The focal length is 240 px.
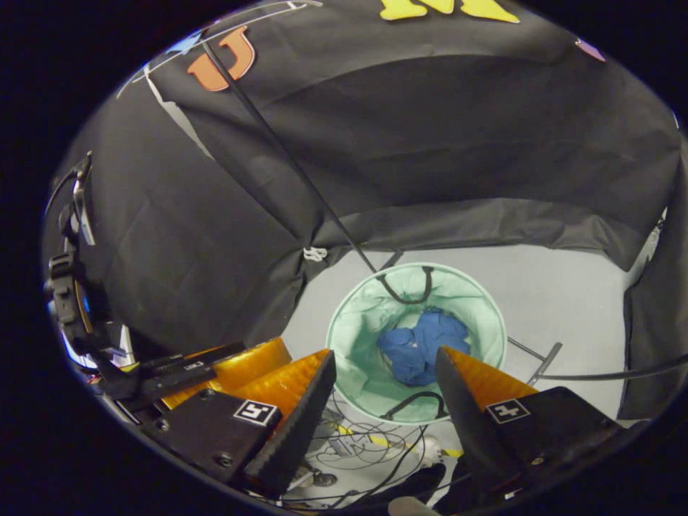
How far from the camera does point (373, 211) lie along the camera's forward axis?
0.866 metres

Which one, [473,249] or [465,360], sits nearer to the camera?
[465,360]

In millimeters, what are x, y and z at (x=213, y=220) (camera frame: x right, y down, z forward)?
(-525, -168, 800)

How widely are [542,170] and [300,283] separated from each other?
1.101 meters

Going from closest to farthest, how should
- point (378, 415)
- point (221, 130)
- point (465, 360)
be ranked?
point (465, 360)
point (378, 415)
point (221, 130)

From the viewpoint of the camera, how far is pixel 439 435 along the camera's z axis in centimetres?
37.2

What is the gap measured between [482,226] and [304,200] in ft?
2.319

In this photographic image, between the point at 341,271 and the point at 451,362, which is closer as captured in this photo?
the point at 451,362

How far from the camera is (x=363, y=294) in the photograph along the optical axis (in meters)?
0.387

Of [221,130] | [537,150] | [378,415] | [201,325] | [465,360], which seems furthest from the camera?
[201,325]

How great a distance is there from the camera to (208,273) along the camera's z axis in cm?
91.3

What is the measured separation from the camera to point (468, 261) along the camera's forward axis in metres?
0.725

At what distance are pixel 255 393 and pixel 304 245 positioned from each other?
1.030 metres

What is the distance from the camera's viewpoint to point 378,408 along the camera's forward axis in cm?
25.6

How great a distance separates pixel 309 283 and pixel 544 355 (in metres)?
1.029

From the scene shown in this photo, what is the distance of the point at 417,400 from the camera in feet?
0.888

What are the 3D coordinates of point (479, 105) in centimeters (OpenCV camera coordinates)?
(29.7, -42.3, 36.2)

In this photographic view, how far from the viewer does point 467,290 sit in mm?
308

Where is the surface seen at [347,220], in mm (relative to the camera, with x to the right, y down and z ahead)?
(14, -177, 944)

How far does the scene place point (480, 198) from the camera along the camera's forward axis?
0.648 m

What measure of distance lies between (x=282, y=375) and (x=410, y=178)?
69.2cm

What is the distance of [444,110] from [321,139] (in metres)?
0.344

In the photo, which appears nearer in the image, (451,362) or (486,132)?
(451,362)
